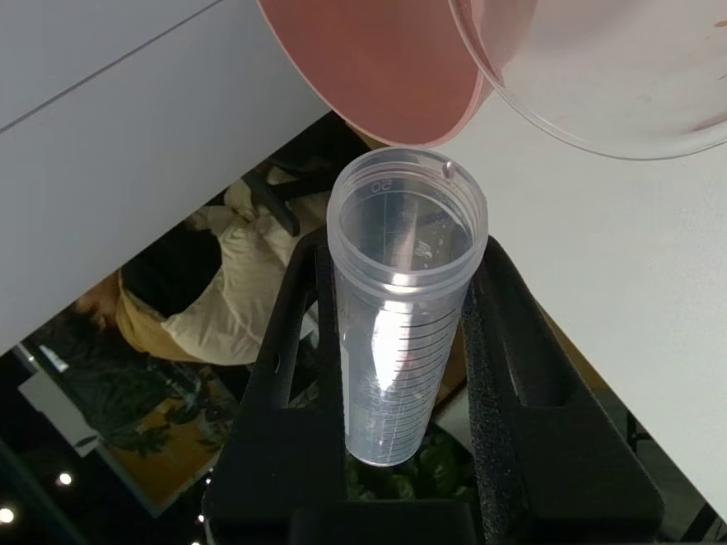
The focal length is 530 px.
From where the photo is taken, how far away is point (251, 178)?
1.03 metres

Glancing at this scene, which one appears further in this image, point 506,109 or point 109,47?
point 109,47

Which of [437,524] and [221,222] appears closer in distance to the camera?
[437,524]

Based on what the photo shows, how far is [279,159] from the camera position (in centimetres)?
102.4

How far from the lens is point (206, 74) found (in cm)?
47.9

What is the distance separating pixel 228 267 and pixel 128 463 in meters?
2.68

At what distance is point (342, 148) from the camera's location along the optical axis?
1175 millimetres

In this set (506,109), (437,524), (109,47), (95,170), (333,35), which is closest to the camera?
(437,524)

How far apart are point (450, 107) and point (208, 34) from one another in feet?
0.92

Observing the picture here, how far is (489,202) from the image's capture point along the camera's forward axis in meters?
0.38

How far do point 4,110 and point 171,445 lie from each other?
326.7 cm

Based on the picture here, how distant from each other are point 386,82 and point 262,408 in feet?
0.75

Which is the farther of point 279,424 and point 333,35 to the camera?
point 333,35

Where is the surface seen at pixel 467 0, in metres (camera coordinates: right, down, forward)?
(0.026, -0.069, 0.134)

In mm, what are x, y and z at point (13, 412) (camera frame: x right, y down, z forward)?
(-2169, 870, 3236)

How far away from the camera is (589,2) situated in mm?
225

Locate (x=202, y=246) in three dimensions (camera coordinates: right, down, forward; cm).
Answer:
(-35.1, -5.7, 115.3)

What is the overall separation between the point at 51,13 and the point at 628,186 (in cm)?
33.4

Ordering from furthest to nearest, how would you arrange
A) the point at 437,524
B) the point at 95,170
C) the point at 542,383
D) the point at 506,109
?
the point at 95,170, the point at 506,109, the point at 542,383, the point at 437,524

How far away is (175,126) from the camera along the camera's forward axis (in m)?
0.52

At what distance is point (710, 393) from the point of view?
0.33 metres

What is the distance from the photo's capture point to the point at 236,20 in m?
0.45

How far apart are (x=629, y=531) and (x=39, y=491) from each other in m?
3.99
